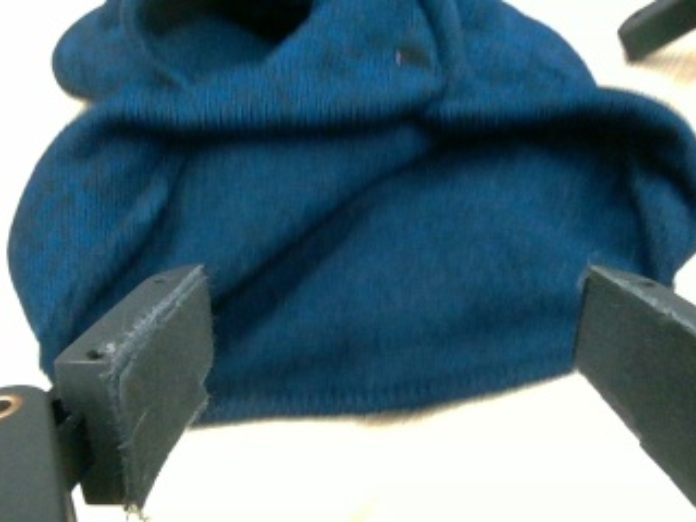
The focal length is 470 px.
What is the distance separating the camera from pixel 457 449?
0.144 m

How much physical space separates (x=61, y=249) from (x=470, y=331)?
12.2cm

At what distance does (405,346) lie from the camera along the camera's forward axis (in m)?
0.145

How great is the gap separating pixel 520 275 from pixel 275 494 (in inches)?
3.88

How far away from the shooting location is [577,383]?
155 mm

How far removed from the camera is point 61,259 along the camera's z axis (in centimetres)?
13.2

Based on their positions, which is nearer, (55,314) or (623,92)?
(55,314)

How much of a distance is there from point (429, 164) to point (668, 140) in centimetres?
8.2

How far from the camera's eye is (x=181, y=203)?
13.7cm

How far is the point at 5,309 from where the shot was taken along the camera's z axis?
0.532 feet

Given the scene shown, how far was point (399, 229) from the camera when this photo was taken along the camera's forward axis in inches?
5.93

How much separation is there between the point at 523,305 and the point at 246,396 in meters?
0.089

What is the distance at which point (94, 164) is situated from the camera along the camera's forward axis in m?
0.135

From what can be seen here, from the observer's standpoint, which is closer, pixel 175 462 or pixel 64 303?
pixel 64 303

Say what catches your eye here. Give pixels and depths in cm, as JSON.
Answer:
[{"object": "hat", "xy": [346, 218], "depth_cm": 14.8}]

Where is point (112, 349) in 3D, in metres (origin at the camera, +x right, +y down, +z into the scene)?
(-0.034, 0.013, 0.068)

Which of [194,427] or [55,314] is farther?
[194,427]

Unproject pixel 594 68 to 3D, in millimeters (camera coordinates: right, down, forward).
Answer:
(125, -98, 237)
